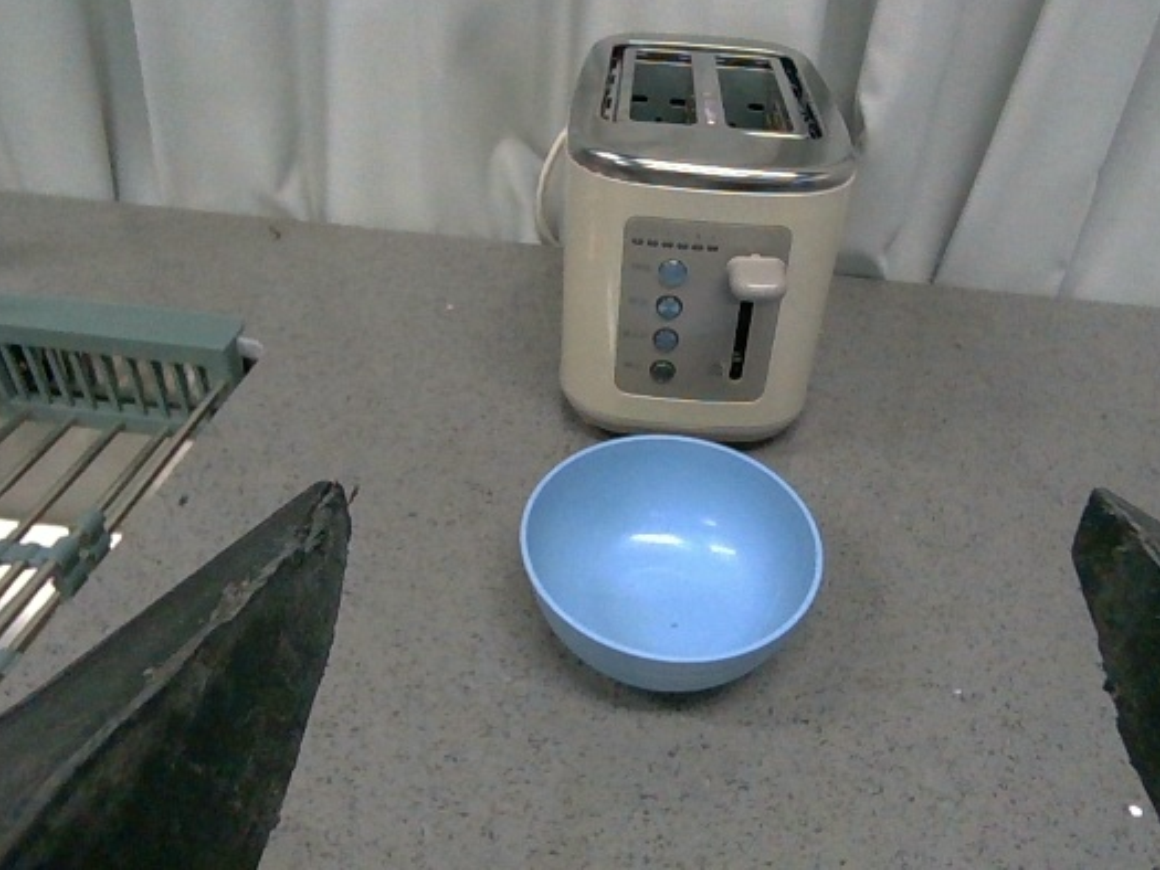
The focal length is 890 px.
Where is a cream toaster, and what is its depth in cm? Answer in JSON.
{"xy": [712, 157], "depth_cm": 43.6}
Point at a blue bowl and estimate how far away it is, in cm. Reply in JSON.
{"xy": [672, 555], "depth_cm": 45.1}
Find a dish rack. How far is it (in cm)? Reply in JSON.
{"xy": [74, 405], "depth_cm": 63.0}
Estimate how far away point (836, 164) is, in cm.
44.2
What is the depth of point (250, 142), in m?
0.72
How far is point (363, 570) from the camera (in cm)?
43.8
